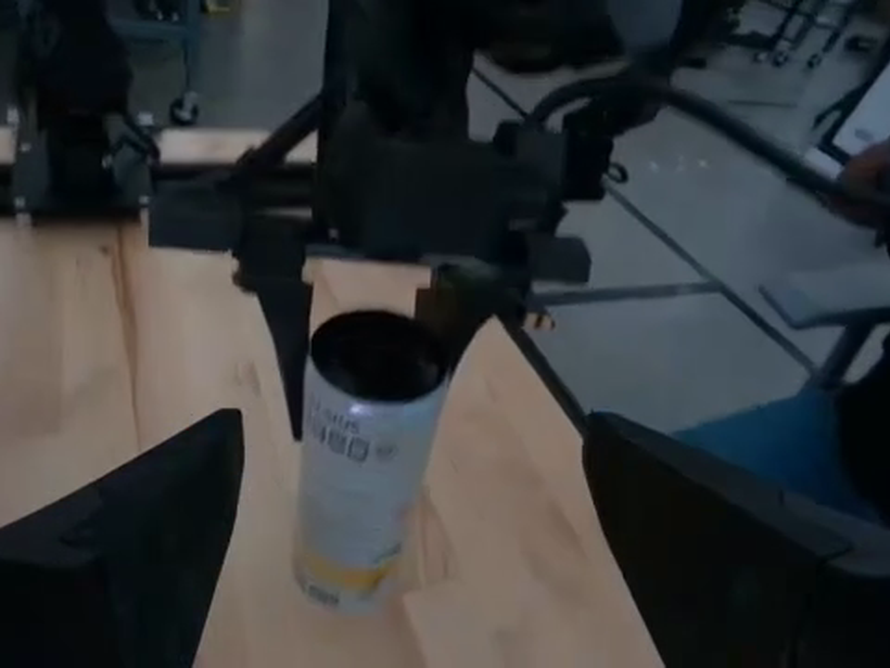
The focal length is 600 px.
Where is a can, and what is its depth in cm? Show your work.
Pixel: (377, 368)
Endpoints: (302, 450), (424, 472)
Size in pixels = √((424 - 302)² + (472 - 450)²) = 124 px
Real size ≈ 5.2 cm
Distance from the camera = focal length · real size / size in pixels = 600 · 5.2 / 124 = 25.2 cm
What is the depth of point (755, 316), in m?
2.285
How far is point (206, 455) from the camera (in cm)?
8.3
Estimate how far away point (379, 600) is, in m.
0.320
